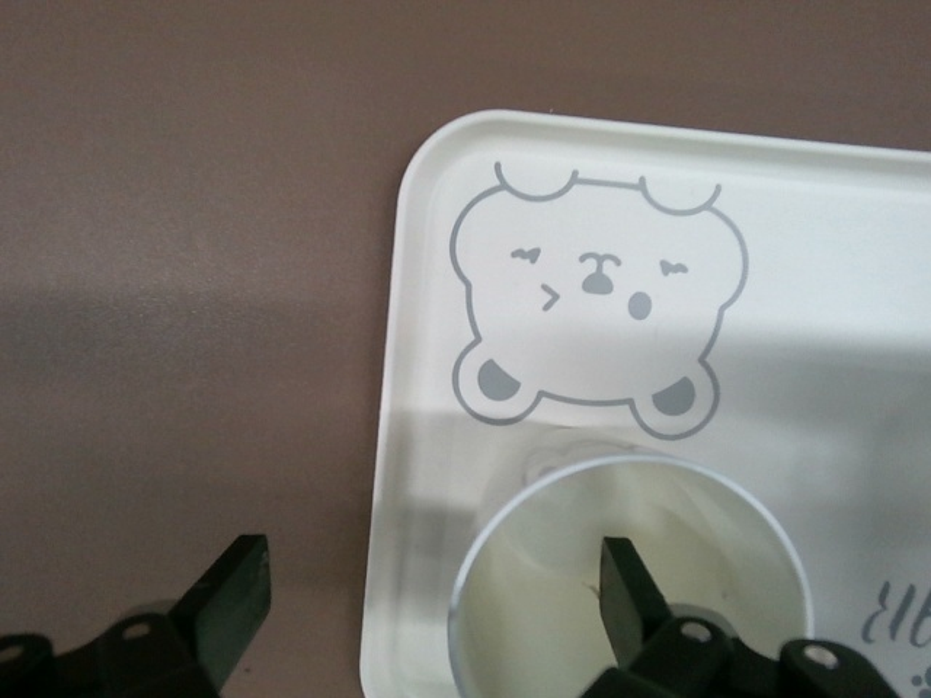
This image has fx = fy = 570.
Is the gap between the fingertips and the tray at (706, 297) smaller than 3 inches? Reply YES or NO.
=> NO
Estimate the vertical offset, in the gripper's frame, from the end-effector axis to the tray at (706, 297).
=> up: 3.1 inches
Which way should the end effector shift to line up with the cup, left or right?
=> right
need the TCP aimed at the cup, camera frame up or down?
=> down
